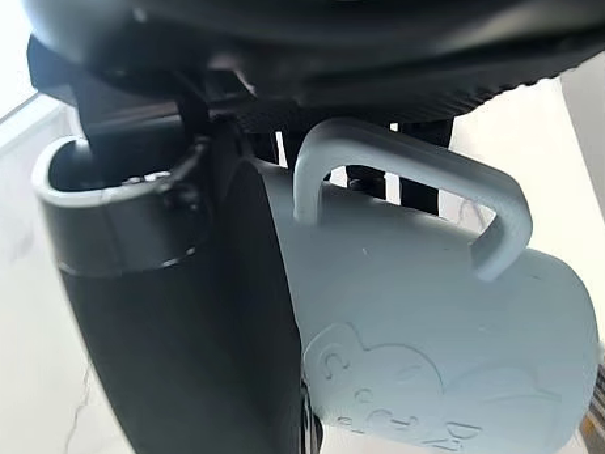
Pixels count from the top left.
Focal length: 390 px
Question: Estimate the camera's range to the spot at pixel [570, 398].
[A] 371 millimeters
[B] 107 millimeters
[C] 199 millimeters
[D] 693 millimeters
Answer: B

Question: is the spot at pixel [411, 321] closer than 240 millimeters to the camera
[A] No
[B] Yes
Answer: B

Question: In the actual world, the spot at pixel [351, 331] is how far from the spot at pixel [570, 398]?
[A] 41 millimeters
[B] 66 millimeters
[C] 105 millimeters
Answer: B

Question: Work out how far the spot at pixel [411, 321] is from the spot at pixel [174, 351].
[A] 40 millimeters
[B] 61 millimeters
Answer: B

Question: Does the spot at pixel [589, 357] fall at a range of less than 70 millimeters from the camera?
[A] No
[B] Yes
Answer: A

